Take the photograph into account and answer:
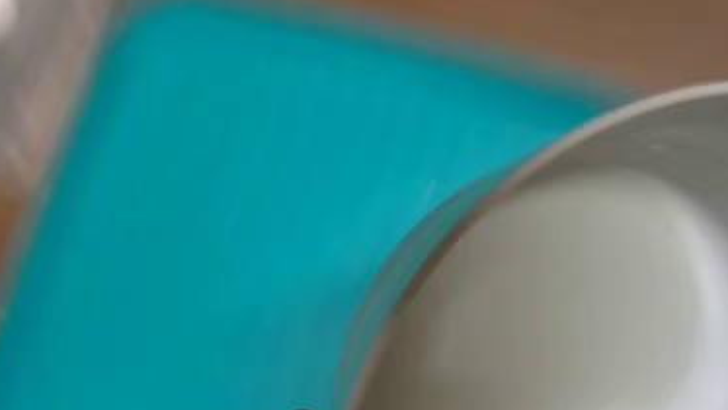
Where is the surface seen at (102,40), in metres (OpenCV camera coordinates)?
(-0.150, -0.094, 0.355)

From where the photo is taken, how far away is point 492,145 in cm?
31.6

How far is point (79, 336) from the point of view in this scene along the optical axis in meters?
0.330

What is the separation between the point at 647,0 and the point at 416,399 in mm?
274

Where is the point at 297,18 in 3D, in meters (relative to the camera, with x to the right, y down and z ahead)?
(-0.036, -0.100, 0.341)

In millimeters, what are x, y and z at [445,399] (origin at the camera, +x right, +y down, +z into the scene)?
(16, 38, 123)

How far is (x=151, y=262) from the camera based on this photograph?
33.1 cm

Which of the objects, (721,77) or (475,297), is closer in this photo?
(475,297)

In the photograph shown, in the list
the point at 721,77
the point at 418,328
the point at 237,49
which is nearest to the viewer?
the point at 418,328

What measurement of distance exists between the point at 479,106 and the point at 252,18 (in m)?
0.132

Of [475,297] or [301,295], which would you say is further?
[301,295]

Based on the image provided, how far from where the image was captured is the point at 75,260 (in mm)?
338

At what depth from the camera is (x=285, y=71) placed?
1.107 ft

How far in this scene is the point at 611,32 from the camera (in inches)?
12.59

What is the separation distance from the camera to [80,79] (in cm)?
35.5

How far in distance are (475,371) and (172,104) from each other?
26.9cm

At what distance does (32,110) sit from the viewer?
0.356 metres

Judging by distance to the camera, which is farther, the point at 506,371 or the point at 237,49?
the point at 237,49

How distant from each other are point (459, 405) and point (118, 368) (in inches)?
9.97

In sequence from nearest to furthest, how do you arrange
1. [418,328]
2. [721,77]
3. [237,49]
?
1. [418,328]
2. [721,77]
3. [237,49]

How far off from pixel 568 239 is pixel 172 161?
0.855 ft

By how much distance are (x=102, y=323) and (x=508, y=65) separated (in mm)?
250

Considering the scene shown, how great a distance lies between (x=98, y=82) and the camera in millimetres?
352
